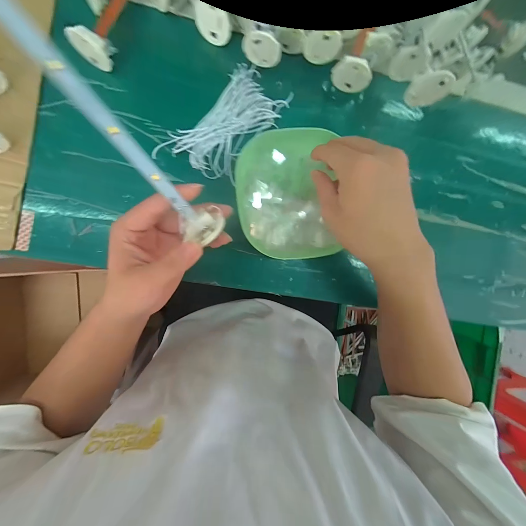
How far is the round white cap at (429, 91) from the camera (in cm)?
22.1
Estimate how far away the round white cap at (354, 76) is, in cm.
24.5
